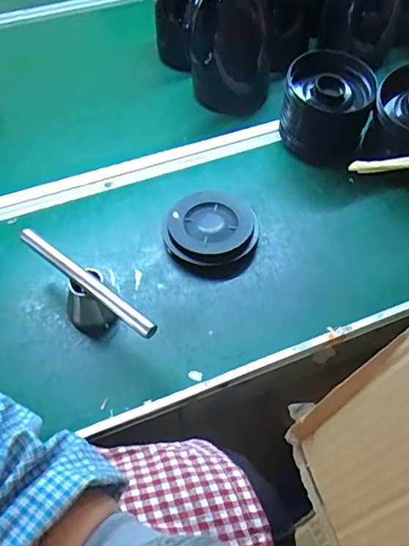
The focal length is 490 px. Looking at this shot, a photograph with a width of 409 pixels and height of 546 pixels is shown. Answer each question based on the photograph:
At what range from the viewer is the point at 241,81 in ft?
2.664

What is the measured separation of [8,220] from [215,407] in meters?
0.379

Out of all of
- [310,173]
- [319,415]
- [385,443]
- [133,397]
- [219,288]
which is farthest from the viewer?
[310,173]

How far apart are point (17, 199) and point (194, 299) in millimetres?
310

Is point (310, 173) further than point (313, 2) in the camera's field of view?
No

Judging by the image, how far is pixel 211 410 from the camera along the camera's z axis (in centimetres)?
65.7

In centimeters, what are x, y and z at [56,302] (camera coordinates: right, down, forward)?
(-18.0, 3.6, 58.8)

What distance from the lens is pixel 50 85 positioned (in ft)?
2.863

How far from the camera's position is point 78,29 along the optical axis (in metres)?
0.966

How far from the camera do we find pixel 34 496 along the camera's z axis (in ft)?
0.895

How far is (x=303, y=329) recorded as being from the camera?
0.552m

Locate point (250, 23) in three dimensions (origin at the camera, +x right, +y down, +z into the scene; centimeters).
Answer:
(7.1, -38.7, 75.6)

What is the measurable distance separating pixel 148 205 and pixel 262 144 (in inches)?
8.72

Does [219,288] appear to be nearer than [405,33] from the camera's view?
Yes

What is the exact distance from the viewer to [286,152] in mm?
761

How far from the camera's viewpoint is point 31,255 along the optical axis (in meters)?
0.625

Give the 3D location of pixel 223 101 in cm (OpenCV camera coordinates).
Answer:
(3.2, -29.5, 83.7)

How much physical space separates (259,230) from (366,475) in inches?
15.45

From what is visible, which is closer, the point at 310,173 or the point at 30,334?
the point at 30,334

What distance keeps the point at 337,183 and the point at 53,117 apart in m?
0.500

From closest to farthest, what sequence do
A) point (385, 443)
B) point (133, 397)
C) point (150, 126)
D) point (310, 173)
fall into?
point (385, 443), point (133, 397), point (310, 173), point (150, 126)

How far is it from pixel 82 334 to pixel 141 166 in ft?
0.947

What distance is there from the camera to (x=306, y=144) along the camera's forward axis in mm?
746
